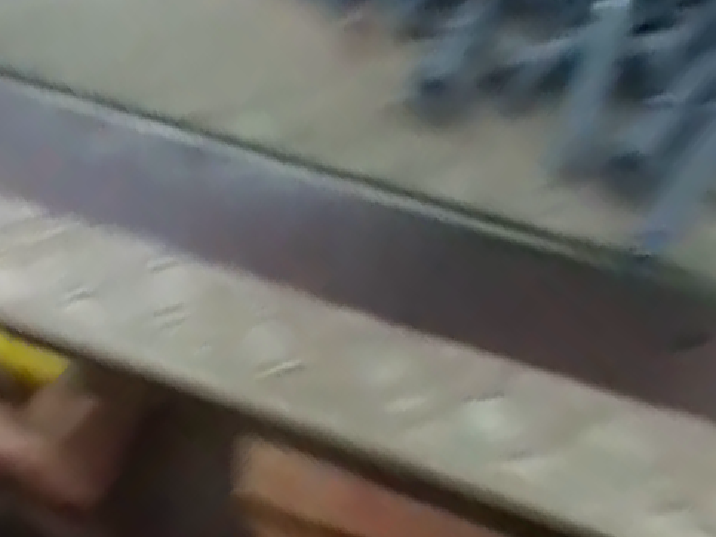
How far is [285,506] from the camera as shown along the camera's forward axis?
106.3 centimetres

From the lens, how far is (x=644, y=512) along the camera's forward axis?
0.974ft

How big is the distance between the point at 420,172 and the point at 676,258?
87mm

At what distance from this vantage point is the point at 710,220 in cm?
34.3

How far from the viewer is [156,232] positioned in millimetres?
331

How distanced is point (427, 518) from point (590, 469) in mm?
751

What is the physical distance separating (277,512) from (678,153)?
790 mm

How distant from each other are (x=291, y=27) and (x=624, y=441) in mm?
188

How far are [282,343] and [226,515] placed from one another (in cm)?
78.0

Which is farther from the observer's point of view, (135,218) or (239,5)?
(239,5)

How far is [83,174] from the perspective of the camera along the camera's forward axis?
339 millimetres

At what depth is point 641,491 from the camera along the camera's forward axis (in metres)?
0.300

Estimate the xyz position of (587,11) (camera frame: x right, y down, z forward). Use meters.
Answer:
(0.079, -0.088, 0.373)

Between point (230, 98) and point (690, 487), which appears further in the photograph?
point (230, 98)

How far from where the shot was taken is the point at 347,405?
31.0 cm

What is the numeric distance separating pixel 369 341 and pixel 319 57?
0.380 feet

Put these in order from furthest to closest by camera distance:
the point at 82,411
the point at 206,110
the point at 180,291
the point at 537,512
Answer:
the point at 82,411, the point at 206,110, the point at 180,291, the point at 537,512

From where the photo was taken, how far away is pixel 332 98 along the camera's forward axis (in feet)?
1.221

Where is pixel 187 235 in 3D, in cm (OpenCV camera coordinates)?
(-5.4, -1.1, 33.1)

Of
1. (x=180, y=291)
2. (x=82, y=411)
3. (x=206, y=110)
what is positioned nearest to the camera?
(x=180, y=291)

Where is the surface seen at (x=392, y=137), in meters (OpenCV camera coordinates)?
(0.011, -0.045, 0.365)

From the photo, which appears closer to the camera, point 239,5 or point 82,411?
point 239,5

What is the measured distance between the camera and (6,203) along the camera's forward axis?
1.117ft
